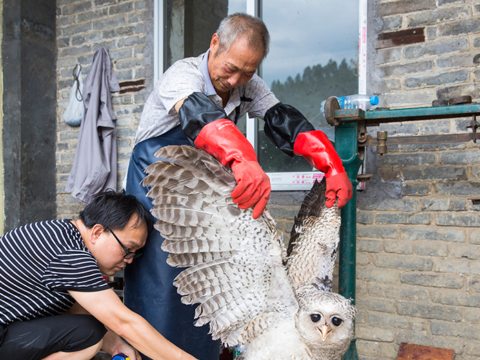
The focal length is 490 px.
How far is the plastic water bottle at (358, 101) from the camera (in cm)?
287.5
